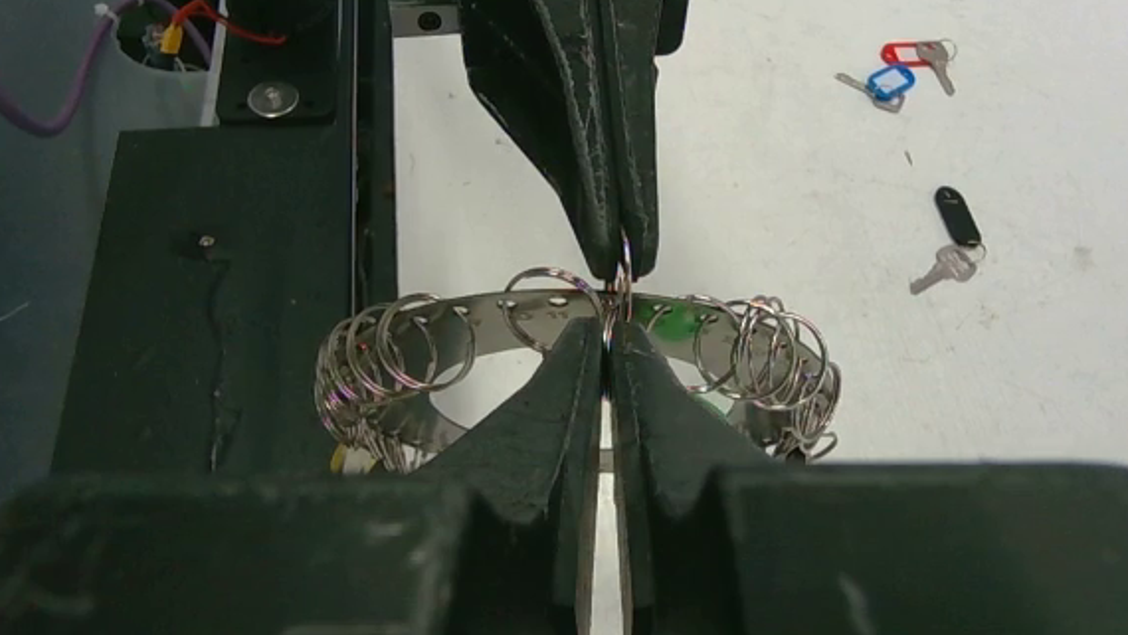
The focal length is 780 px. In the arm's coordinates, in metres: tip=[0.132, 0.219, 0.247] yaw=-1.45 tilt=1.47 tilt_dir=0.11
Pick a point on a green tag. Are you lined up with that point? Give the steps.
Green tag: pixel (673, 323)
Where the gripper would land, going straight down: (536, 590)
Error right in the picture ≈ 0.018 m
Error up in the picture ≈ 0.016 m
Picture right, in the arm's axes = (cos(yaw), sin(yaw)) = (cos(-1.45), sin(-1.45)) = (0.121, -0.993)
Picture up, in the arm's axes = (-sin(yaw), cos(yaw)) = (0.993, 0.121)
Move = error right · picture right + error up · picture up = 0.018 · (0.121, -0.993) + 0.016 · (0.993, 0.121) = (0.018, -0.016) m
Goal = tip + move = (0.132, 0.219) + (0.018, -0.016) = (0.150, 0.203) m
Length of the move = √(0.018² + (-0.016)²) = 0.024 m
Lined up (within 0.02 m)? 0.024 ≥ 0.02, so no
